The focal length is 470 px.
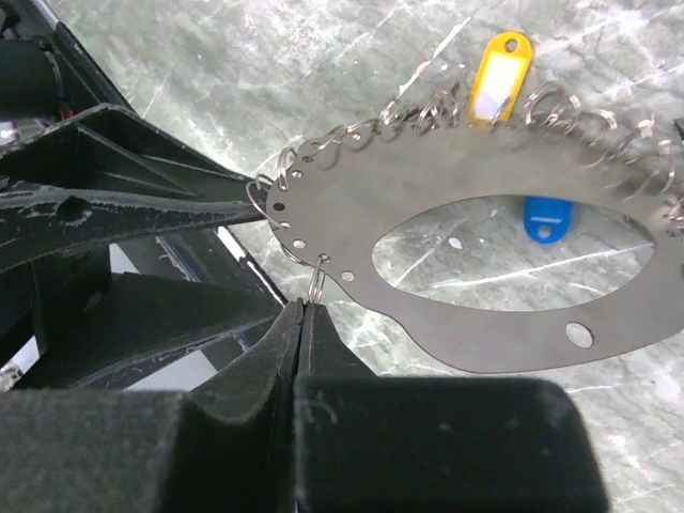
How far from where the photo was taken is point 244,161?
329 mm

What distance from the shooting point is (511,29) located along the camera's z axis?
0.223 m

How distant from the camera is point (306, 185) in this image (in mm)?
165

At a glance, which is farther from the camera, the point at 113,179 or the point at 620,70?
the point at 620,70

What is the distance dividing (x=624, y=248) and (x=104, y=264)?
246 mm

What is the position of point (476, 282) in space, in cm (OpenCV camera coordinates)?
(7.9, 1.5, 27.6)

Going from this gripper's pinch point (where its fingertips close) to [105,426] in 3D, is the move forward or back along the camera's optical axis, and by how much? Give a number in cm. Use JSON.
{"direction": "back", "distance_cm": 11.8}

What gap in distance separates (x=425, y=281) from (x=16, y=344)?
0.214 m

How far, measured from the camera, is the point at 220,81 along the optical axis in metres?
0.315

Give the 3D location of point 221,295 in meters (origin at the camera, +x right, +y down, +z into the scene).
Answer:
(-0.054, 0.017, 0.207)

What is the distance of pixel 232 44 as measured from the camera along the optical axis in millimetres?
300

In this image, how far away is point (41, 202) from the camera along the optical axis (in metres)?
0.120

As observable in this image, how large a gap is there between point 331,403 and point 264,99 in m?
0.297

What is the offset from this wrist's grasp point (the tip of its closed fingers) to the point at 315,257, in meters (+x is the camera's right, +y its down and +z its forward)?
(0.001, -0.018, 0.019)

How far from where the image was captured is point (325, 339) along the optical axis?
0.352ft

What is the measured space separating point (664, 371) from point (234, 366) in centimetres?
24.4

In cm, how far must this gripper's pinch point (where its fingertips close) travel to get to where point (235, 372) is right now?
6.1

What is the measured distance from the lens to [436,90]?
0.813 feet

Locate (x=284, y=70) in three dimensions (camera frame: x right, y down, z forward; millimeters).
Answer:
(-36, -117, 288)

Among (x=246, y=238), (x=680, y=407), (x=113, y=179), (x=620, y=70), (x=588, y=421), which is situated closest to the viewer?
(x=113, y=179)

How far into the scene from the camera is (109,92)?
36.9 cm

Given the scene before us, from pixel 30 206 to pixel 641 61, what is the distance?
0.240 meters

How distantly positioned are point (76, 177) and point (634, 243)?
246 mm

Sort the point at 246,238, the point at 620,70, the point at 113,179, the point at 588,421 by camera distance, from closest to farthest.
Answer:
the point at 113,179 < the point at 620,70 < the point at 588,421 < the point at 246,238

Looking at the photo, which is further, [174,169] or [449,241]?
[449,241]

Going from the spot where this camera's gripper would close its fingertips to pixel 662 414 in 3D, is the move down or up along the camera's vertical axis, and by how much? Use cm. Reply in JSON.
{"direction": "down", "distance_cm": 6.6}
